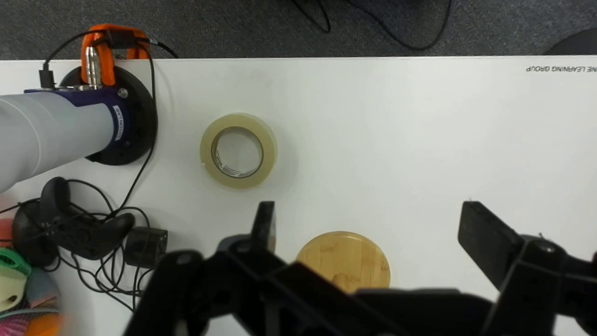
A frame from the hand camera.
| direct distance the spot at pixel x=482, y=174–the spot at pixel x=271, y=24 (cm) | 92.3 |
| depth of the spot at pixel x=567, y=228 (cm) | 52.6 |
| the spot at pixel x=163, y=41 depth value (cm) | 124.5 |
| farther object (the spot at pixel x=29, y=310 | the spot at pixel x=482, y=174) | spot at pixel x=29, y=310 |
| the spot at pixel x=265, y=258 camera range (cm) | 10.9 |
| the spot at pixel x=271, y=24 depth estimate (cm) | 118.7 |
